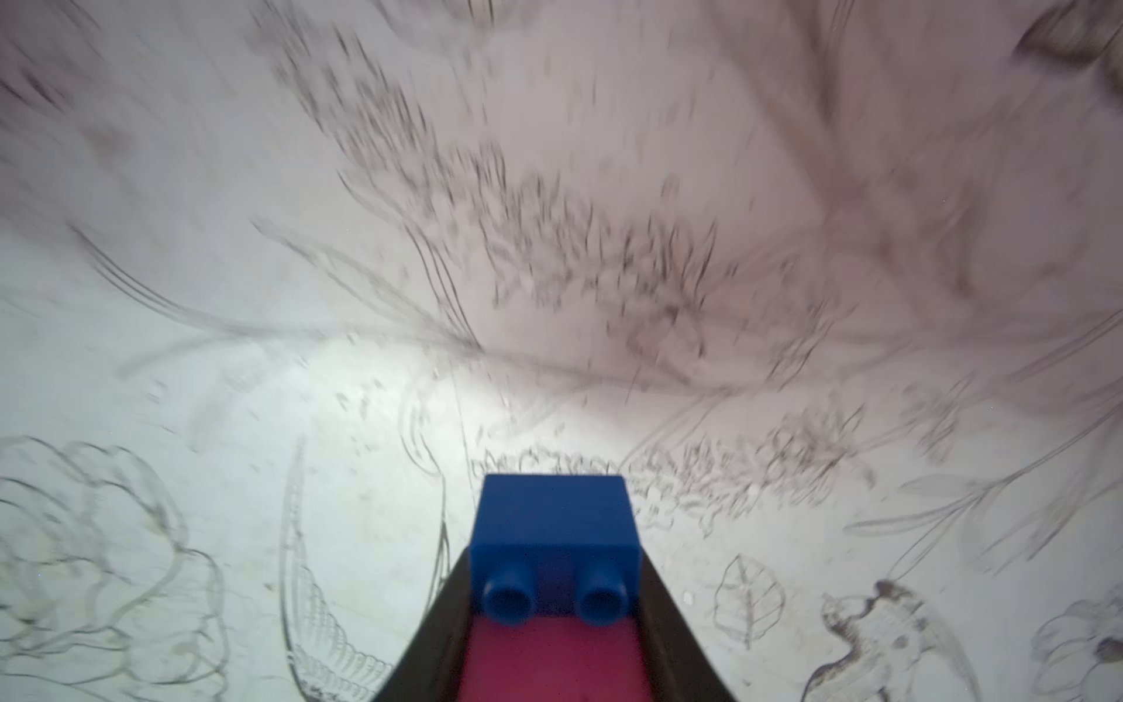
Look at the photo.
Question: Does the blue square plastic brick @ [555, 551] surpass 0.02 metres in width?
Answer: yes

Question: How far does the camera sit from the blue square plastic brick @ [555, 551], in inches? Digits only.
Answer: 2.8

